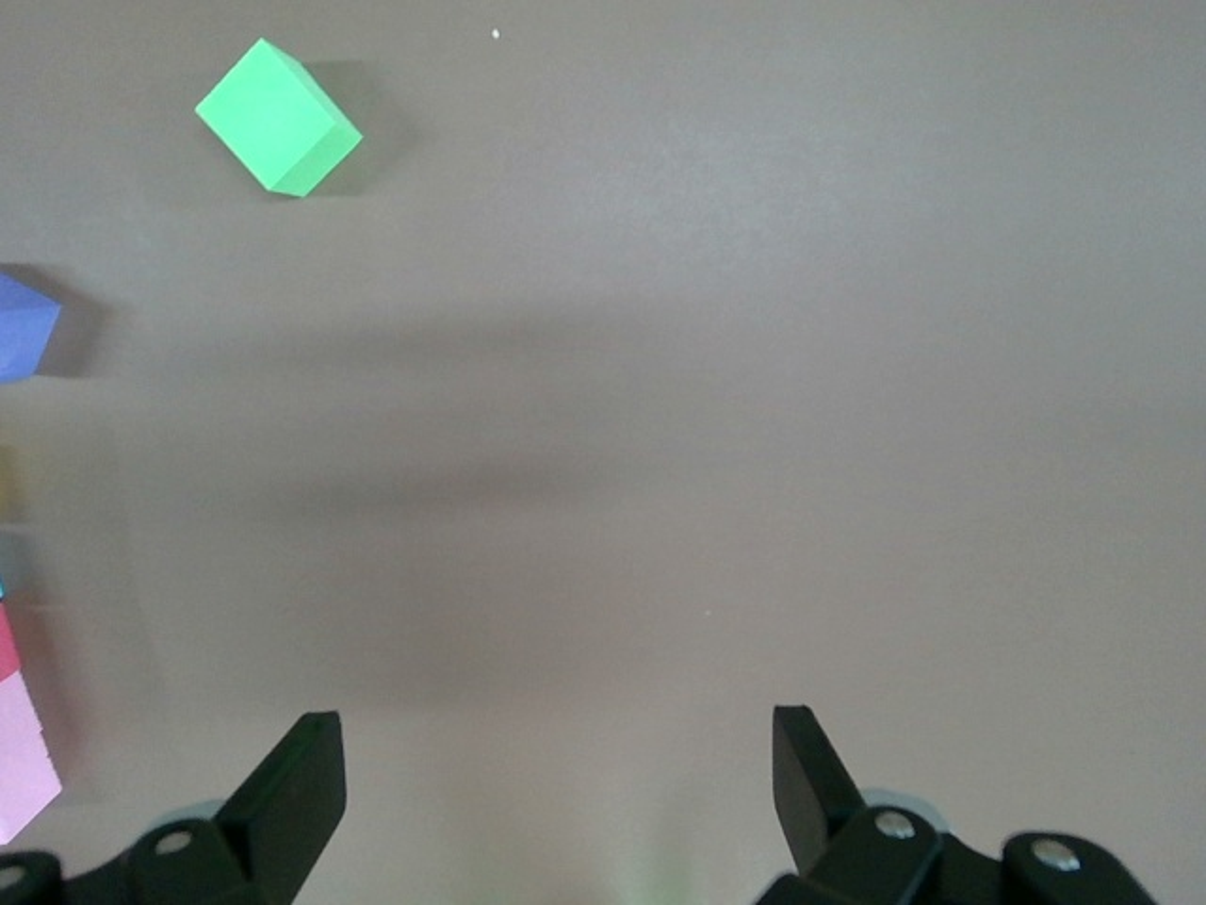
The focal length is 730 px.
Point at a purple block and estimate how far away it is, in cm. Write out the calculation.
Position in the image: (27, 312)
Opposite edges: (30, 289), (30, 376)
Apparent size = 376 − 289 = 87 px
Real size ≈ 6.4 cm
Distance = focal length × real size / apparent size = 730 × 6.4 / 87 = 53.7 cm
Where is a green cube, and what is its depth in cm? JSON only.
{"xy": [270, 112], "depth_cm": 43.8}
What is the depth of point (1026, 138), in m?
0.507
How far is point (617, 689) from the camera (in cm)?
61.6
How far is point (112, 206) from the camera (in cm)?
50.6
